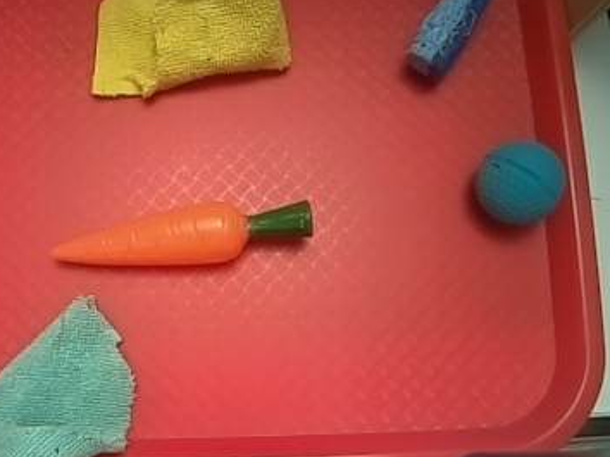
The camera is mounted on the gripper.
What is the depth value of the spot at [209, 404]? ~0.276m
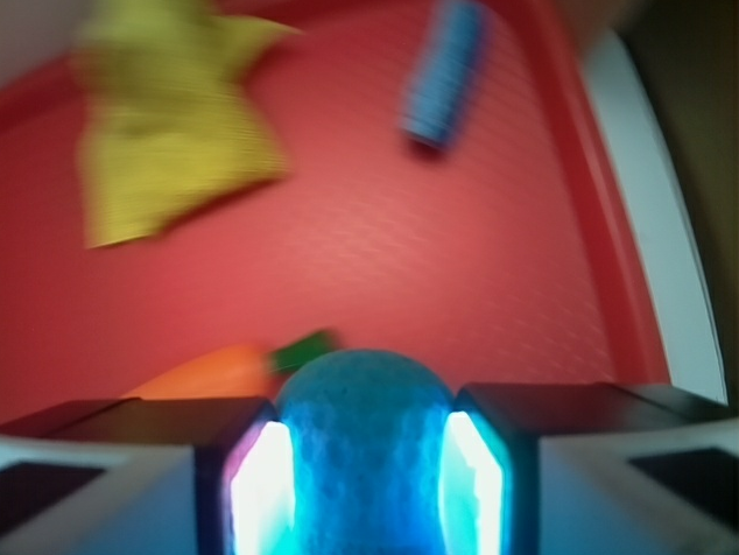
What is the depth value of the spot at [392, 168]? ~0.189m
